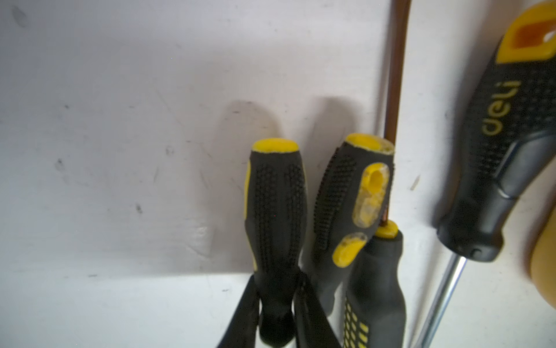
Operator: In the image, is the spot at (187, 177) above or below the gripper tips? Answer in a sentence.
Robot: The spot at (187, 177) appears above the gripper tips in the image.
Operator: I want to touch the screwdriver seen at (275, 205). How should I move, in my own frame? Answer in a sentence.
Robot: The screwdriver seen at (275, 205) is 0.0 centimeters to the left, 4.9 centimeters up and 0.9 centimeters back.
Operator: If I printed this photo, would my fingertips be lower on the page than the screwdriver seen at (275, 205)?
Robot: Yes.
